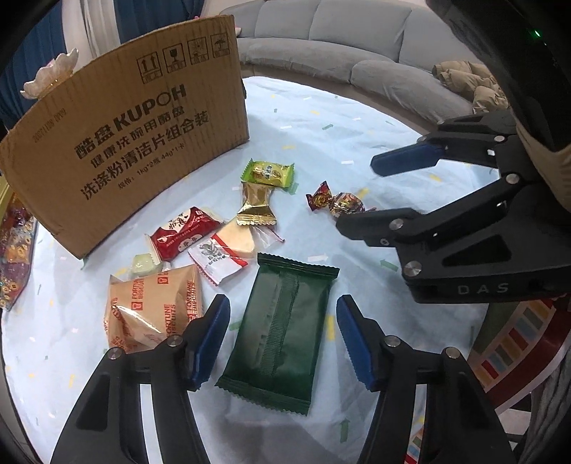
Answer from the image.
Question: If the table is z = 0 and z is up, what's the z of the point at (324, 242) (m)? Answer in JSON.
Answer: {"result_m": 0.000}

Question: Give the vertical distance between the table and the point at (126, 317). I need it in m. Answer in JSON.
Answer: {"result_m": 0.036}

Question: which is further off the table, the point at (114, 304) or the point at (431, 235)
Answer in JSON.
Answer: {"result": "point at (431, 235)"}

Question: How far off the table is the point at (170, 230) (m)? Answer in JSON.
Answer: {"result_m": 0.016}

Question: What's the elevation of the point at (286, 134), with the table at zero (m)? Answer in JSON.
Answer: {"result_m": 0.000}

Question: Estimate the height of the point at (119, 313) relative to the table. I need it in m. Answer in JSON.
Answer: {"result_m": 0.038}

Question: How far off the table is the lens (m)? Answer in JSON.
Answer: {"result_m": 0.135}

